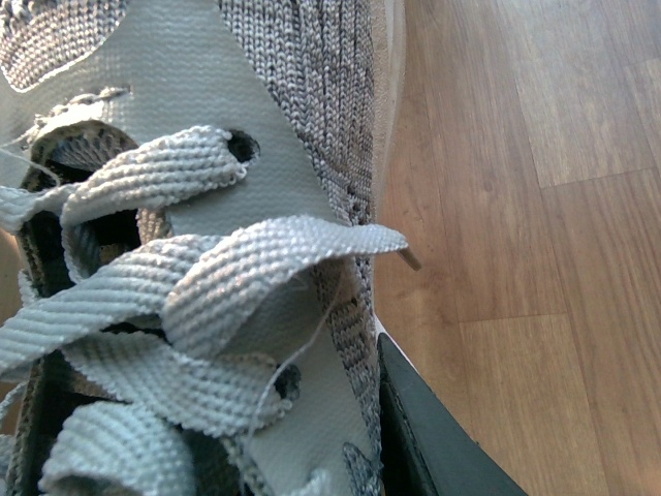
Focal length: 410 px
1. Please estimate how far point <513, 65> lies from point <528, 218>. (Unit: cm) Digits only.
20.0
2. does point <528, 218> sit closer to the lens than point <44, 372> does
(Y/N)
N
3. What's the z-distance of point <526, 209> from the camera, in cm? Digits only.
45.9
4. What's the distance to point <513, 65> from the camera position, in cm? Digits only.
50.5
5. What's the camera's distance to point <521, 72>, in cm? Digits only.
49.8
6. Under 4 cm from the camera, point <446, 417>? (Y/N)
N
